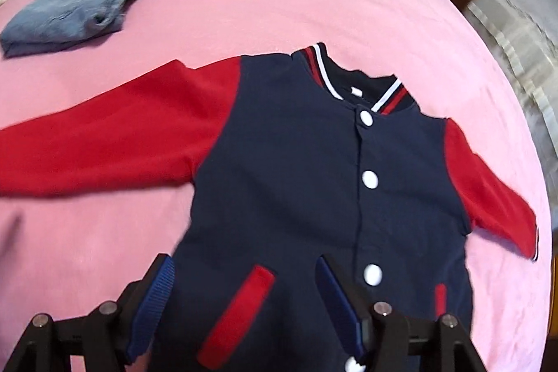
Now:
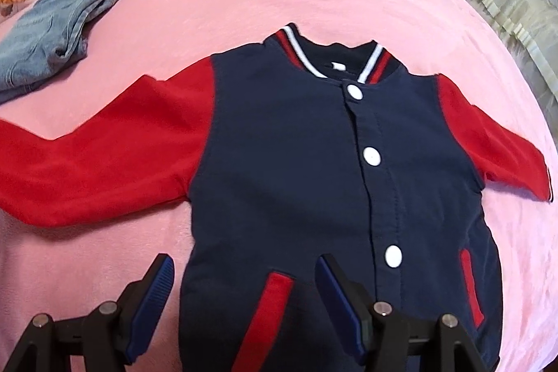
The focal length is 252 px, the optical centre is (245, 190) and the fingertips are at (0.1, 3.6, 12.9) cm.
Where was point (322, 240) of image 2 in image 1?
[308, 246]
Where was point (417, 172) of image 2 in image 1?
[409, 203]
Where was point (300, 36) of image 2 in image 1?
[326, 56]
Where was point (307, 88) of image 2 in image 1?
[322, 105]
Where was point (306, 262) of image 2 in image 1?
[290, 262]
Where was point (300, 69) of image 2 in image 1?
[320, 86]
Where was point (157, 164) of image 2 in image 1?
[170, 144]
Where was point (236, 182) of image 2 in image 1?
[240, 175]
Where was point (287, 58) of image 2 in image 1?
[310, 74]
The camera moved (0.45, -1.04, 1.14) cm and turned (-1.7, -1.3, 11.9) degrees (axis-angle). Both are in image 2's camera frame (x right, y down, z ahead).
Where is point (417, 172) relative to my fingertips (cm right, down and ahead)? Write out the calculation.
Match in image 1: (409, 203)
Lens distortion: large, but it mostly cancels out here
Without the rotation = (409, 203) rotated by (1.7, 1.3, -11.9) degrees = (416, 160)
Disparity in y = 160 - 172 = -12 px
Pixels from centre = 160 - 190 = -30 px
Depth = (focal length * move down - pixels from centre * move ahead) / disparity = (252 * (-1.04) - (-30) * 1.14) / (-12) = (-262.08 - (-34.2)) / (-12) = -227.88 / (-12) = 19.0 cm
Right of the camera: about 15.6 cm
Down from the camera: about -1.6 cm
From the fingertips = (right, down, depth) - fingertips = (15.6, -1.6, 19.0) - (0.1, 3.6, 12.9) = (15.5, -5.2, 6.1) cm
Between the fingers? no
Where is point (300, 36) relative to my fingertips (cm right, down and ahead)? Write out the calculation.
Match in image 1: (326, 56)
Lens distortion: too large to triangulate
Depth by eye: about 22.9 cm
Right of the camera: about 5.8 cm
Down from the camera: about -16.5 cm
From the fingertips = (right, down, depth) - fingertips = (5.8, -16.5, 22.9) - (0.1, 3.6, 12.9) = (5.7, -20.1, 10.0) cm
Between the fingers? no
